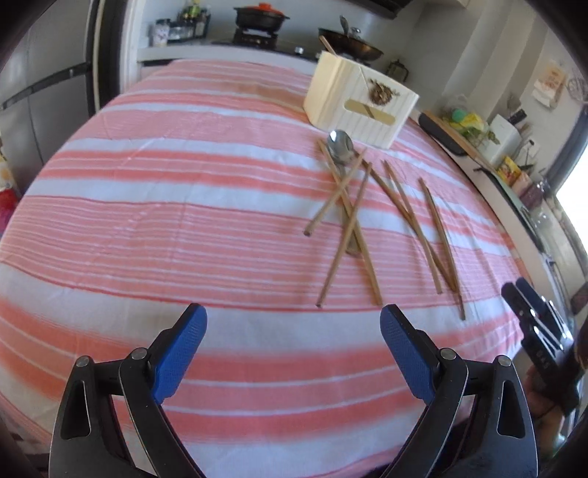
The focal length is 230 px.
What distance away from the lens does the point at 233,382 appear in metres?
0.102

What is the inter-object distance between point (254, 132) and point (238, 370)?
26.1cm

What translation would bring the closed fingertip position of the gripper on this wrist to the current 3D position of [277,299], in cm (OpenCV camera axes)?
(-0.9, 0.1, 1.1)

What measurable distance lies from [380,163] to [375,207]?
0.124 meters

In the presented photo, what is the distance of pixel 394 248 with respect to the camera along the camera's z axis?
205mm

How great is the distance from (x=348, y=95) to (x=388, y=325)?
316mm

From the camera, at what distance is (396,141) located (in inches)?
16.24

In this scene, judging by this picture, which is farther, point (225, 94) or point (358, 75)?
point (225, 94)

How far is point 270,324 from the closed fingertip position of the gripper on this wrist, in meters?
0.019

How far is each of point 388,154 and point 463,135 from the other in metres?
0.823

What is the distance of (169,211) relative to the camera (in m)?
0.157

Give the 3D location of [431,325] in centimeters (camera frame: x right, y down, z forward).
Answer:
(12.1, 7.1, 16.1)

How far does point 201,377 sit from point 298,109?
1.350 ft

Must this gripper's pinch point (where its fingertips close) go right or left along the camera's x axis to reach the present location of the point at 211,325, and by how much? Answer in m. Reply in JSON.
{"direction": "left", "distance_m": 0.046}

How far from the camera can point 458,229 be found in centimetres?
28.6

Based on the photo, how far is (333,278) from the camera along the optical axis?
0.538ft

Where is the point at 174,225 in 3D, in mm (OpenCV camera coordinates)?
(-86, -13, 151)

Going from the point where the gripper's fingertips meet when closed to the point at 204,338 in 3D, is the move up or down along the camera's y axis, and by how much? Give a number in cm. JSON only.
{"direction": "down", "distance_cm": 1.9}

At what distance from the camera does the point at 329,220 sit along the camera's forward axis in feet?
0.660

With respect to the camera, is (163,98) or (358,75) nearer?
(358,75)

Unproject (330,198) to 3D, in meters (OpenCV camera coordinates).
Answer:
(0.039, -0.045, 0.222)

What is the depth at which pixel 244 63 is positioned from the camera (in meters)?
0.541

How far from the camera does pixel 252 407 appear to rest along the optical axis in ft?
0.314

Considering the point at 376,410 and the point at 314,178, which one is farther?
the point at 314,178

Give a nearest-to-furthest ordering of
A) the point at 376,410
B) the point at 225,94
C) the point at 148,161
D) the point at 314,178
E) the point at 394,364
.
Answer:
1. the point at 376,410
2. the point at 394,364
3. the point at 148,161
4. the point at 314,178
5. the point at 225,94

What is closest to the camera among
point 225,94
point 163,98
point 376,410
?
point 376,410

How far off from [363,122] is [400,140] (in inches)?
6.86
